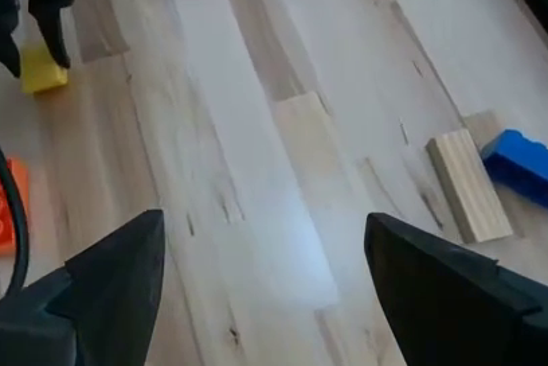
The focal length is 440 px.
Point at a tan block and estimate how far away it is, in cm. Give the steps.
Pixel: (460, 185)
Edges: (447, 133), (489, 240)
Span in pixels = √((489 - 447)² + (240 - 133)²) = 115 px
Real span ≈ 7.4 cm
Distance = focal length · real span / span in pixels = 440 · 7.4 / 115 = 28.3 cm
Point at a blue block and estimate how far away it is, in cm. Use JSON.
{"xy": [544, 170], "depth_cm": 26.9}
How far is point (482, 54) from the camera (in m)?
0.335
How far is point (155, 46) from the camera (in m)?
0.359
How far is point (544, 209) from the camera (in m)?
0.291
